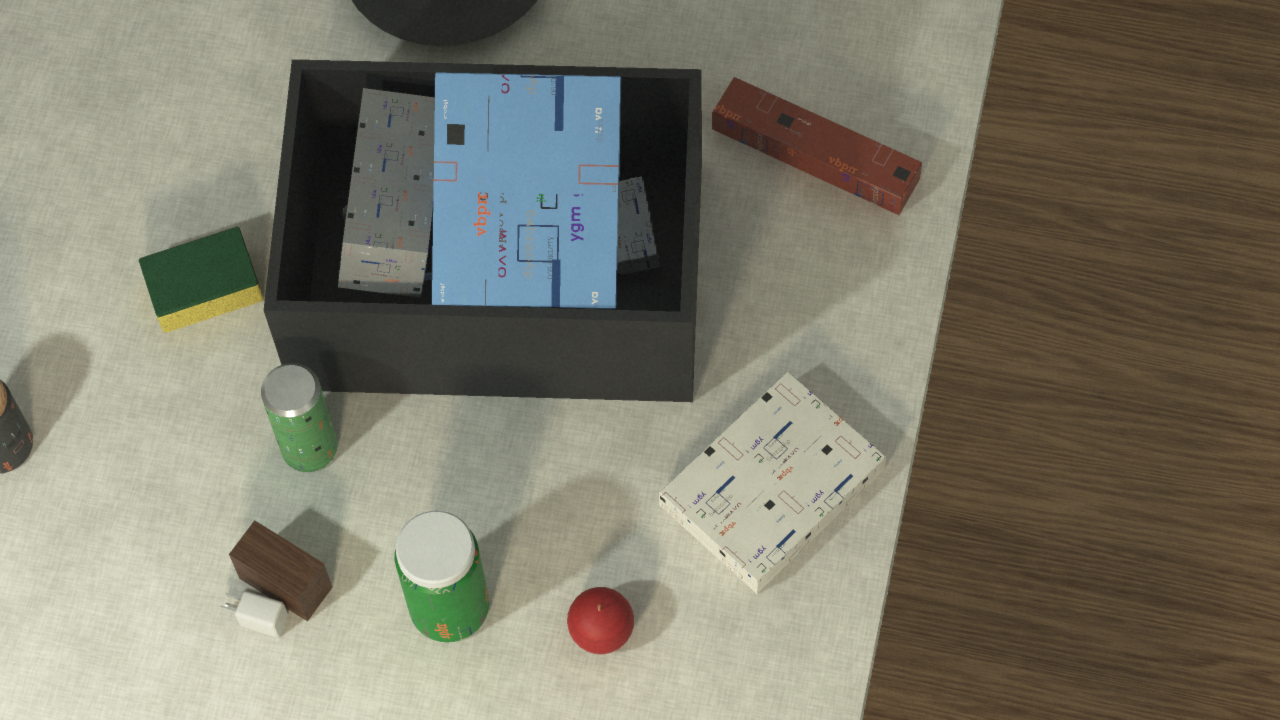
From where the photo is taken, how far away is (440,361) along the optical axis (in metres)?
2.532

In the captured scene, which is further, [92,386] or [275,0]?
[275,0]

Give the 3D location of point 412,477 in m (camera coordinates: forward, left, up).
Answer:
(2.564, 0.211, -0.109)

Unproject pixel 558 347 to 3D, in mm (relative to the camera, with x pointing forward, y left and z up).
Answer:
(2494, 74, 11)

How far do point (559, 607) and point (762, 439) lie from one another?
0.241 m

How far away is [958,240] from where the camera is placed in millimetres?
3338

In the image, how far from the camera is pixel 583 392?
2580mm

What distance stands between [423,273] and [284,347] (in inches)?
6.22

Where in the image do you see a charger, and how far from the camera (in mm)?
(258,613), 2473 mm

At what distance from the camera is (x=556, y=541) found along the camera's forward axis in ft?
8.311

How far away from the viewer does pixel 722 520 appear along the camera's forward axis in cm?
250.4

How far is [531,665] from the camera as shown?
248.2cm

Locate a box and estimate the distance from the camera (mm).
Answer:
(772,481), 2519 mm

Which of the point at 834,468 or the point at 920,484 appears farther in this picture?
the point at 920,484

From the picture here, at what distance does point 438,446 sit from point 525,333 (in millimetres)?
171

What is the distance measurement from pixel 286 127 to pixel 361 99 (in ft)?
0.327

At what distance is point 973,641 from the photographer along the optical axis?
3120mm

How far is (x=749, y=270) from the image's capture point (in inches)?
104.24
